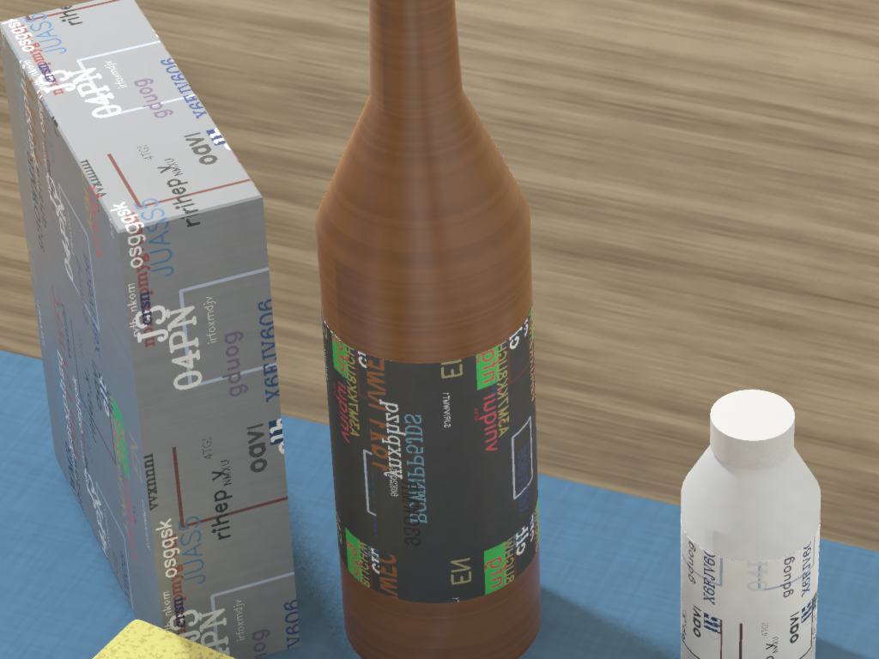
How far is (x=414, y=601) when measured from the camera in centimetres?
123.7

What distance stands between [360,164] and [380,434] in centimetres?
10.4

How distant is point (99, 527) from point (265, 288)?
18.7cm

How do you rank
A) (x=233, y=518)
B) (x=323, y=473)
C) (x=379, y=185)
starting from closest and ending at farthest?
(x=379, y=185) < (x=233, y=518) < (x=323, y=473)

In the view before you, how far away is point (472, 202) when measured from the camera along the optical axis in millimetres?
1151

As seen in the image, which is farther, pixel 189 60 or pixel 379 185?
pixel 189 60

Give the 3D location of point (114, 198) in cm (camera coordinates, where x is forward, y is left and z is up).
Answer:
(116.1, 11.3, 4.5)

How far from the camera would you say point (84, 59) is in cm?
123.7

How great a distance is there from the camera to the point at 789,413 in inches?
47.07

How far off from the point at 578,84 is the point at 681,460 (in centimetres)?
19.3

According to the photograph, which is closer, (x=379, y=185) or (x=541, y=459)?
(x=379, y=185)

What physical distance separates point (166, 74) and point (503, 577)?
0.22m

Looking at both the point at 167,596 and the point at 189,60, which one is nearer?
the point at 167,596

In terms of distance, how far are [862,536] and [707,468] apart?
0.29 metres

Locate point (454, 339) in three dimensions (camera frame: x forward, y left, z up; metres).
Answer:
(1.167, -0.005, -0.003)

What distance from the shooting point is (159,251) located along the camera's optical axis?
1155 millimetres

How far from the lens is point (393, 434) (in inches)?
46.97

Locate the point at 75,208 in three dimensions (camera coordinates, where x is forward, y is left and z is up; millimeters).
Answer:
(1207, 131, 44)

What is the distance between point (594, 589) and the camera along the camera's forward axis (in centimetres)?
130.0

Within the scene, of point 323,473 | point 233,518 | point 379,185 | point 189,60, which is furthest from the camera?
point 189,60

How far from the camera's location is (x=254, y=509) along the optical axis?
1234 mm

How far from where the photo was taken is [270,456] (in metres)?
1.22

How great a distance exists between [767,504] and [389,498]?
0.14m
